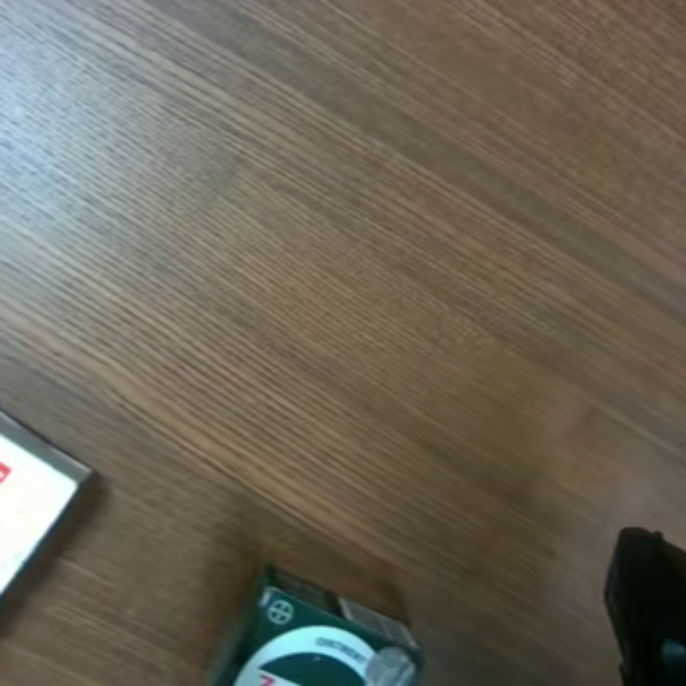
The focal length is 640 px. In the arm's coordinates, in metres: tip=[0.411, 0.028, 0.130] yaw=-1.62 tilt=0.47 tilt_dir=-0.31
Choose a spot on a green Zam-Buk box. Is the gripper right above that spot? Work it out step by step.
Green Zam-Buk box: pixel (310, 639)
Going straight down, the gripper lands at: (253, 423)
Error right in the picture ≈ 0.018 m
Error up in the picture ≈ -0.069 m
Picture right, in the arm's axes = (cos(yaw), sin(yaw)) = (cos(-1.62), sin(-1.62)) = (-0.049, -0.999)
Picture up, in the arm's axes = (-sin(yaw), cos(yaw)) = (0.999, -0.049)
Move = error right * picture right + error up * picture up = 0.018 * (-0.049, -0.999) + (-0.069) * (0.999, -0.049) = (-0.070, -0.015) m
New position = tip + move = (0.411, 0.028) + (-0.070, -0.015) = (0.341, 0.013) m
Length of the move = sqrt((-0.070)^2 + (-0.015)^2) = 0.072 m
Lined up (within 0.02 m)? 0.072 >= 0.02, so no
